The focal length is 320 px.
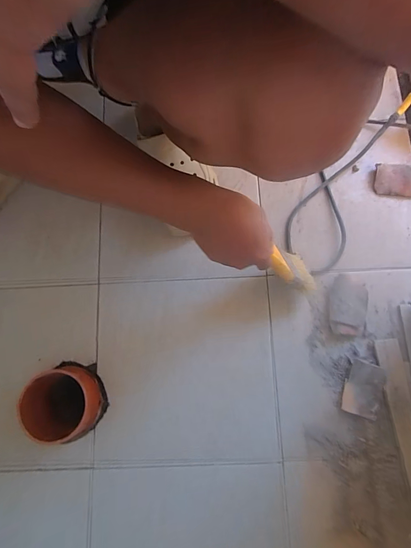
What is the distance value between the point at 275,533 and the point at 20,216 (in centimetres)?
66.5

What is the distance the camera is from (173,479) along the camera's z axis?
1.573 feet

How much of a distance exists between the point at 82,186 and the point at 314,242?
0.415m

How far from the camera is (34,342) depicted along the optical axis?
54.4cm

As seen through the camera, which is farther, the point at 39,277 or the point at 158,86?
the point at 39,277

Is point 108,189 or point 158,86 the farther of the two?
point 108,189

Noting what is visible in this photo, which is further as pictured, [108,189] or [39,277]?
[39,277]

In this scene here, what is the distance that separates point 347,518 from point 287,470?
0.331ft

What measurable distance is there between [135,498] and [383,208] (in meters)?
0.635

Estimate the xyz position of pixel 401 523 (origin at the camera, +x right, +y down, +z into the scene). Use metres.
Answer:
(0.276, 0.352, 0.451)

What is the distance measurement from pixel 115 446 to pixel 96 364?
0.131 m

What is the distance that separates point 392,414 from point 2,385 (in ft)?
2.032

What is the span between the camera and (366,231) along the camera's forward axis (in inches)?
22.95

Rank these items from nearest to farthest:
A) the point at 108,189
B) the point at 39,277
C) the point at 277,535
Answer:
the point at 108,189, the point at 277,535, the point at 39,277

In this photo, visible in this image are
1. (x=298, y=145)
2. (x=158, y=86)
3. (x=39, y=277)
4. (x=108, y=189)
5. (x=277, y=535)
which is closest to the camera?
(x=298, y=145)

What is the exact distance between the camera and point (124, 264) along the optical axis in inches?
22.56

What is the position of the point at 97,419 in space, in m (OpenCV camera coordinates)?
(-0.173, 0.234, 0.511)

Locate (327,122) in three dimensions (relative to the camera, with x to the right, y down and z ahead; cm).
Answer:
(7.9, -9.8, 20.8)

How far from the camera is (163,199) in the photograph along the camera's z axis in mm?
335

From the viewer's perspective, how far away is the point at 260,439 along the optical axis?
497 mm

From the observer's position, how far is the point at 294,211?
58.9 cm

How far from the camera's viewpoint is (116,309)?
0.555 metres

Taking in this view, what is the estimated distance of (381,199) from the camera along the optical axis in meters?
0.591
